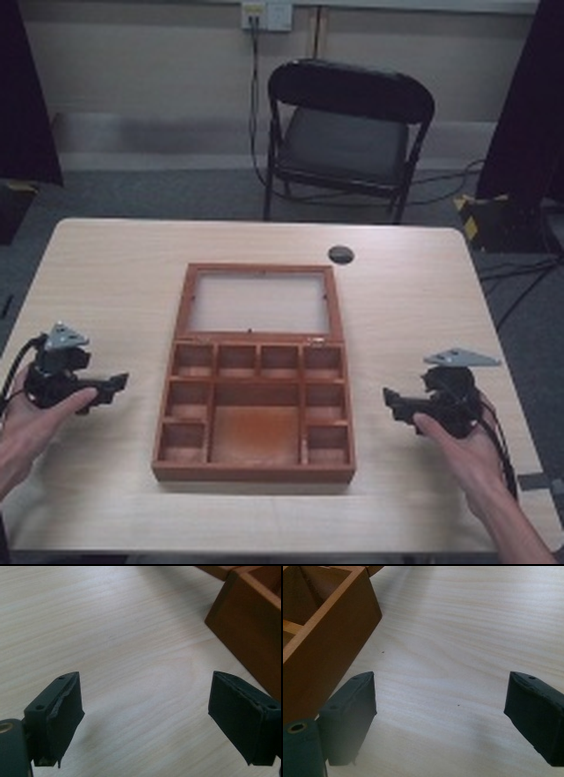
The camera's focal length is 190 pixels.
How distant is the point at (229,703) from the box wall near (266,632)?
Approximately 76 millimetres
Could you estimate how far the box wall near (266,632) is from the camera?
Approximately 131 millimetres
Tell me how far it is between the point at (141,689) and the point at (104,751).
Approximately 49 millimetres
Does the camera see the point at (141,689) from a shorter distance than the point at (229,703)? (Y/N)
N
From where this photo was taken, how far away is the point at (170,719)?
Approximately 132 millimetres
